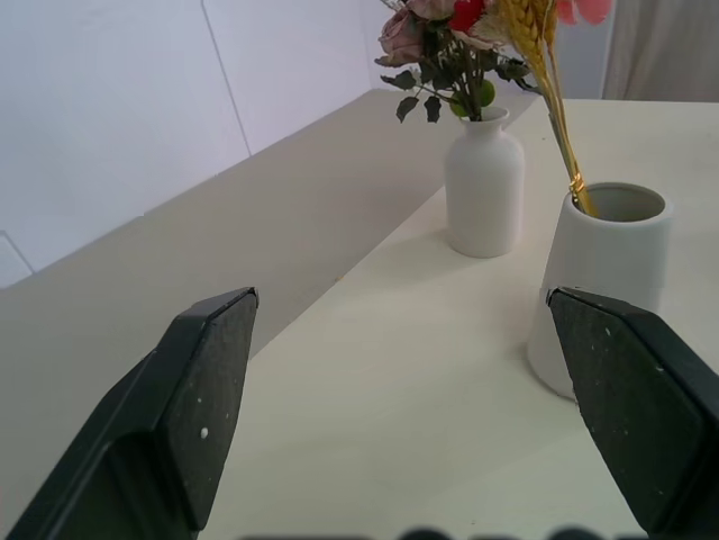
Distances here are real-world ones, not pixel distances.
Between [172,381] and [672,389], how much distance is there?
0.236ft

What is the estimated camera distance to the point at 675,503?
6.4 cm

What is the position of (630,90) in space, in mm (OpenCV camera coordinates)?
(755, -511, 1220)

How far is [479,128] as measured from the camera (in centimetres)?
39.0

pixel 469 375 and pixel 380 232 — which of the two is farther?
pixel 380 232

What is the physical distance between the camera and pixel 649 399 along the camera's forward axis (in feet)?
0.223

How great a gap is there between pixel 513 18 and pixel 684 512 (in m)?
0.230

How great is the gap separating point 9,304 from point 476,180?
55.7cm

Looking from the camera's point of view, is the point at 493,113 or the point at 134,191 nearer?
the point at 493,113

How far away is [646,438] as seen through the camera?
70 mm

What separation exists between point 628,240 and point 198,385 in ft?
0.790

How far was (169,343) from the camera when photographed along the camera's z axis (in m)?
0.071

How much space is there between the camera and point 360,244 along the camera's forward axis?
506mm

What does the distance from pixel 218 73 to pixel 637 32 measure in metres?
1.074

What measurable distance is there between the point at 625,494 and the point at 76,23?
0.694 metres

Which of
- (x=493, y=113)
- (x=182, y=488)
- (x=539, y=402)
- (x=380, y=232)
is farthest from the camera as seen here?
(x=380, y=232)

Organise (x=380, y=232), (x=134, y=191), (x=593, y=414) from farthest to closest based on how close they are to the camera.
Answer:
(x=134, y=191)
(x=380, y=232)
(x=593, y=414)

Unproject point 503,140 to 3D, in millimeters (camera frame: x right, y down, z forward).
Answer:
(130, -120, 398)

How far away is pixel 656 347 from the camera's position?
6.8cm

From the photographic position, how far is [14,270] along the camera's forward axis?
540 millimetres

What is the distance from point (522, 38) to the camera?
0.226 metres

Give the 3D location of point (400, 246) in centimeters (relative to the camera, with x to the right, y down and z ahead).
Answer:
(4.4, -2.9, 49.1)

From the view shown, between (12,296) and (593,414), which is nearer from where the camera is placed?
(593,414)
